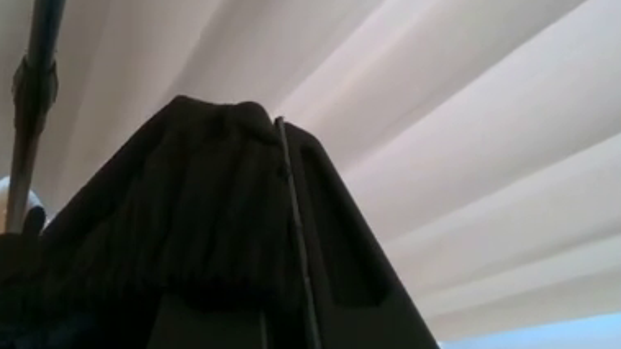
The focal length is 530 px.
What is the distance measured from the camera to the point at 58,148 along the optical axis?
0.86 metres

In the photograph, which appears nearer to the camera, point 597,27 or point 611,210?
point 597,27

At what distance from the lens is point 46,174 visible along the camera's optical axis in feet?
3.14

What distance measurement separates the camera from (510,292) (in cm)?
109.1

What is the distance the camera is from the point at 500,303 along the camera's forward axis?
3.766 feet

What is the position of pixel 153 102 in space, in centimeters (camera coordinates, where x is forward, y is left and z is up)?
(77.9, 24.1, 11.0)

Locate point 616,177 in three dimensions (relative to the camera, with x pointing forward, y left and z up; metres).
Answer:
(0.713, -0.371, -0.004)

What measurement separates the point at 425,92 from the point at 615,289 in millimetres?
603

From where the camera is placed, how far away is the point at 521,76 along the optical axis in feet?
1.89

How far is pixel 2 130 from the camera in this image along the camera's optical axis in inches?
34.15

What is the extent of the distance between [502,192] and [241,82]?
400 mm

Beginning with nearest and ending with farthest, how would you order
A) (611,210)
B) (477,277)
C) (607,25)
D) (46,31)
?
(46,31) → (607,25) → (611,210) → (477,277)

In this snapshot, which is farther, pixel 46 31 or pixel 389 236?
pixel 389 236

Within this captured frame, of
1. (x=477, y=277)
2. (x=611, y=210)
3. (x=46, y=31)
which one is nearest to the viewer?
(x=46, y=31)

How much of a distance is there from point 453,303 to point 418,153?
545 millimetres

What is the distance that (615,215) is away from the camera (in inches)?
31.48

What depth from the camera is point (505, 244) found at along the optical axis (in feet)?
3.03

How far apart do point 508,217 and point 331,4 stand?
477 millimetres

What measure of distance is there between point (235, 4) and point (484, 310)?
2.919 feet

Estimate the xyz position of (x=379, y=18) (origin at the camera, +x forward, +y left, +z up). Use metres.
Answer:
(0.536, -0.065, 0.153)

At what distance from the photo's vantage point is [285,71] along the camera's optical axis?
611mm

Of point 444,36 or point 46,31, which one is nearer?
point 46,31

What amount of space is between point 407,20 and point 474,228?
0.45 m
